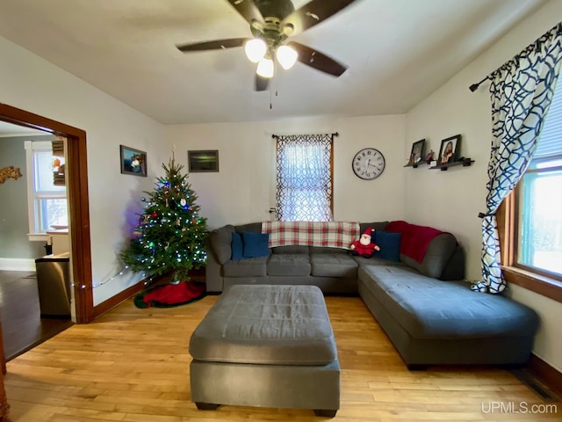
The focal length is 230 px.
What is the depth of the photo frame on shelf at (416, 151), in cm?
326.5
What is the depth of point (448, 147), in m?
2.572
